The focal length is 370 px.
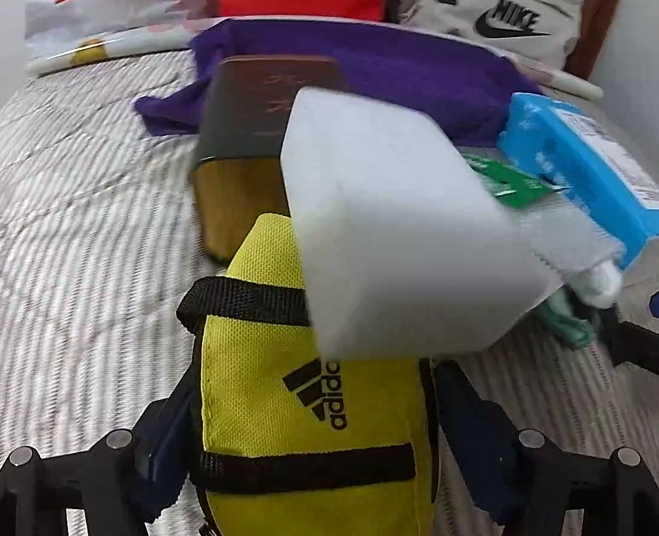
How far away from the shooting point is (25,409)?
0.365 ft

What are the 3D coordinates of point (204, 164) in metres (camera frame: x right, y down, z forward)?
(-0.046, -0.038, 0.126)

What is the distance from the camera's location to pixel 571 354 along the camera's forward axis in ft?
0.536

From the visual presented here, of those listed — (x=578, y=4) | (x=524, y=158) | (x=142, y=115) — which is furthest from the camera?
(x=578, y=4)

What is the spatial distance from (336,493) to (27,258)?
0.203 metres

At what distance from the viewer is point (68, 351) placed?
133 mm

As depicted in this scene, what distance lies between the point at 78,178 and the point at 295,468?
235 mm

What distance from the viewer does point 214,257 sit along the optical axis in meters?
0.167

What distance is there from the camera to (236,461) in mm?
77

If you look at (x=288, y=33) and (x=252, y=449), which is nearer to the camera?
(x=252, y=449)

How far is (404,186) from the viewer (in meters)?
0.083

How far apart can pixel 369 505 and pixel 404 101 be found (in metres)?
0.246

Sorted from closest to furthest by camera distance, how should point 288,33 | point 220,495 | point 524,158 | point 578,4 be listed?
point 220,495 < point 524,158 < point 288,33 < point 578,4

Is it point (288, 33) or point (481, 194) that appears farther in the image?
point (288, 33)

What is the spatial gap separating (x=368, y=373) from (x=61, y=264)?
17.1cm

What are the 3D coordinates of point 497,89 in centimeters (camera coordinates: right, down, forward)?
(19.7, -20.9, 36.1)

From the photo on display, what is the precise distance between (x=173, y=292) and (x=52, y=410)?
0.081 meters

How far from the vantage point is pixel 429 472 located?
0.085m

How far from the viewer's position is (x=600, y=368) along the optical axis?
0.521 feet

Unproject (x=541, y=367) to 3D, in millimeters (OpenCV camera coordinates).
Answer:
(106, 50, 157)

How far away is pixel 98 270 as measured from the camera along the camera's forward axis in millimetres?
161

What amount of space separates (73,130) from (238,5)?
29.2cm

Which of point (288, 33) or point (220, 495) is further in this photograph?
point (288, 33)
